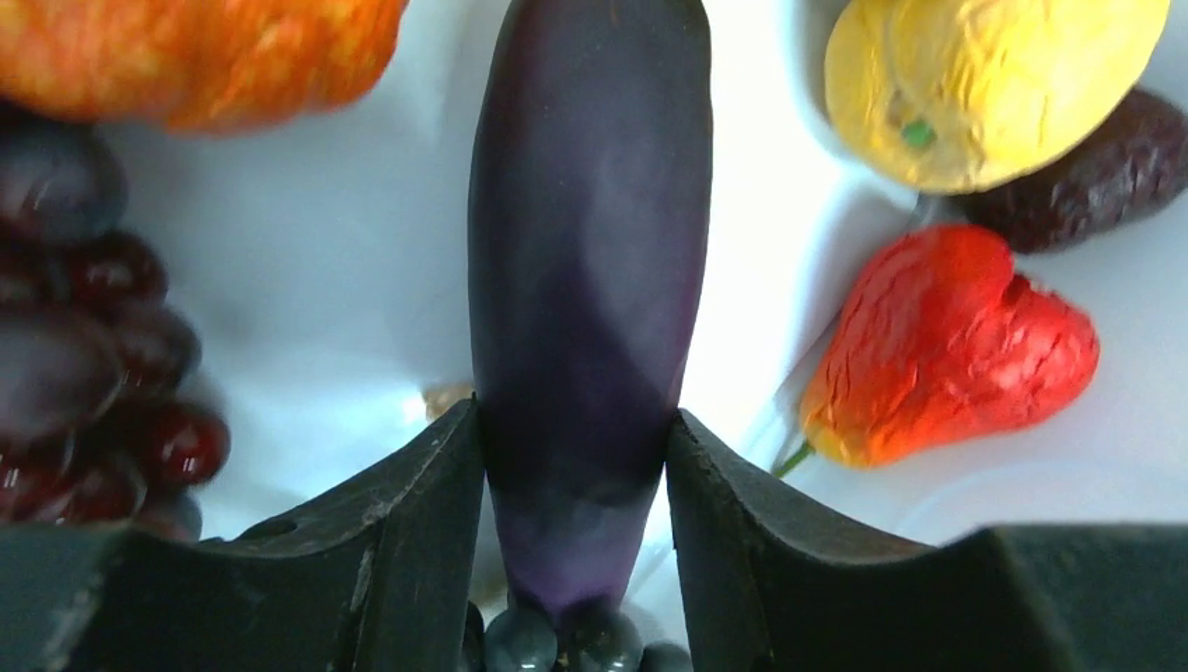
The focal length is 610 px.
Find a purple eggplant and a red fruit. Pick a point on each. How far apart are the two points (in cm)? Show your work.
Purple eggplant: pixel (589, 252), depth ≈ 10.7 cm
Red fruit: pixel (953, 352), depth ≈ 14.6 cm
Difference in the image plane ≈ 9.1 cm
Depth difference = 14.6 − 10.7 = 3.9 cm
Distance = √(difference in the image plane² + depth difference²) = √(9.1² + 3.9²) = 9.9 cm
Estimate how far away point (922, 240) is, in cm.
15.7
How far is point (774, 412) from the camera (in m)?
0.195
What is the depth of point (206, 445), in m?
0.134
